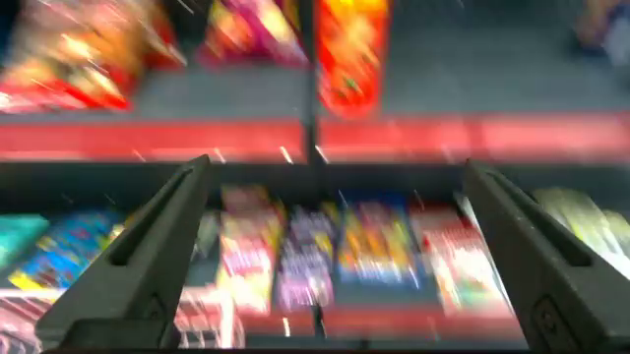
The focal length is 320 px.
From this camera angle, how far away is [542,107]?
0.33 m

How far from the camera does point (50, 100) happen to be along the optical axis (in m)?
0.38

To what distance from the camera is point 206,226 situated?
0.75 meters

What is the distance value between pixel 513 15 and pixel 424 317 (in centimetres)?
56.1

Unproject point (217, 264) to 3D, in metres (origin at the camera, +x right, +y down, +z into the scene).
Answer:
(-0.212, 0.173, 0.686)

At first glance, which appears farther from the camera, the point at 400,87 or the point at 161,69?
the point at 161,69

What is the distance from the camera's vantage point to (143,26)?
0.44 metres

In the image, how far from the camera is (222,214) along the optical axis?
2.573ft

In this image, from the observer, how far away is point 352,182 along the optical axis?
0.79 meters

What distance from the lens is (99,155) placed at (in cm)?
36.2

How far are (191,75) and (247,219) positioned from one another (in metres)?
0.38

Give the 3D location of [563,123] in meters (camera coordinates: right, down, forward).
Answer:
(0.257, -0.063, 0.328)

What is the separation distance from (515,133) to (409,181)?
45.5 cm

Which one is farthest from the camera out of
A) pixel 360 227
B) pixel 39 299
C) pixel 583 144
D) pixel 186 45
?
pixel 360 227

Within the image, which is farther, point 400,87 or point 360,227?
point 360,227

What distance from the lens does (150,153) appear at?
35.7 centimetres

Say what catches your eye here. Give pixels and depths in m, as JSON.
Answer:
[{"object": "red can", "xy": [349, 54], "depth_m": 0.306}]

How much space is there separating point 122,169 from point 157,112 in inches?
19.68
